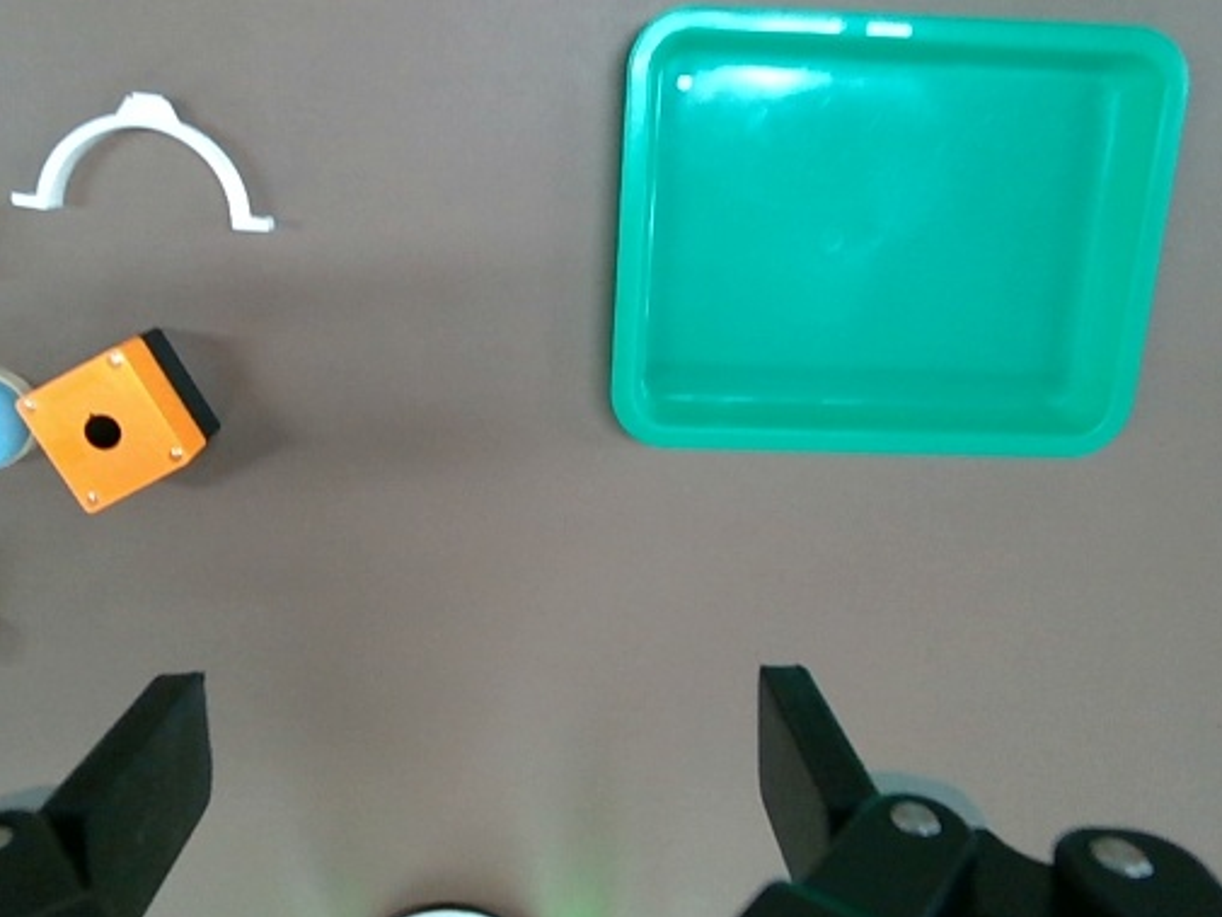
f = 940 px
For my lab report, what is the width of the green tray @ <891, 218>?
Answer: roughly 32.8 cm
